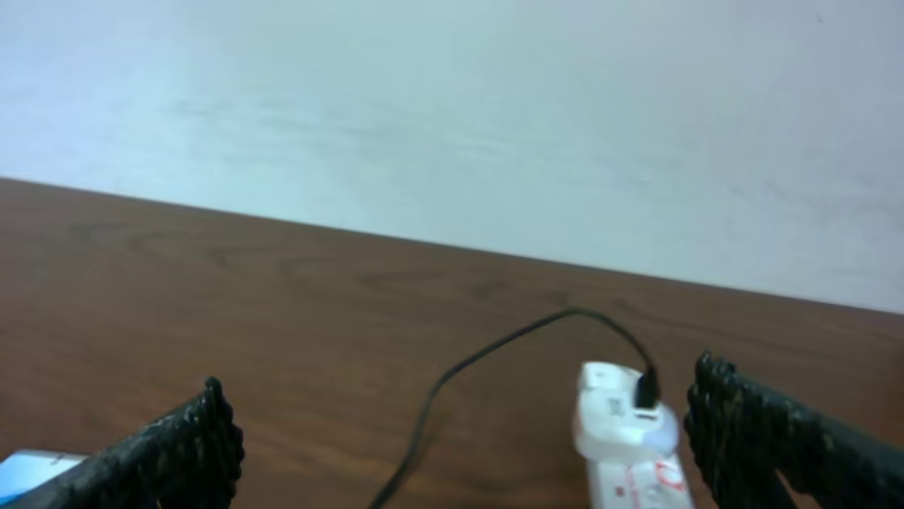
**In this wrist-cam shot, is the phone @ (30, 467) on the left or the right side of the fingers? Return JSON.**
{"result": "left"}

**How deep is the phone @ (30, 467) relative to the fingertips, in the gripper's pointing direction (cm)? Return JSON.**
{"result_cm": 15.5}

